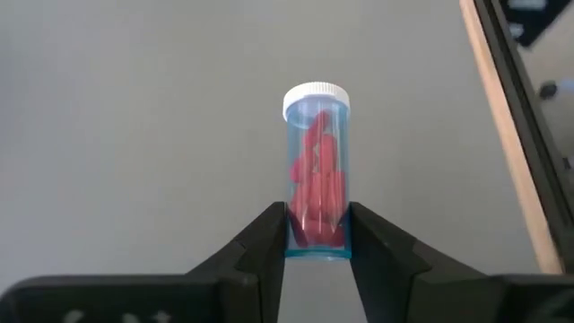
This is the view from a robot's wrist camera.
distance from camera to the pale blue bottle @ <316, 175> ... 4.1 inches
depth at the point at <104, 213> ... 5.9 inches
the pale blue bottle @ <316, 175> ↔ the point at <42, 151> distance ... 6.4 inches
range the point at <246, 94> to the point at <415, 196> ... 4.6 inches
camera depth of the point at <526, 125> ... 6.9 inches
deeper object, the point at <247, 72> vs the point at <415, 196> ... the point at <247, 72>
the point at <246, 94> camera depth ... 7.3 inches
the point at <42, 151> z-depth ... 6.5 inches
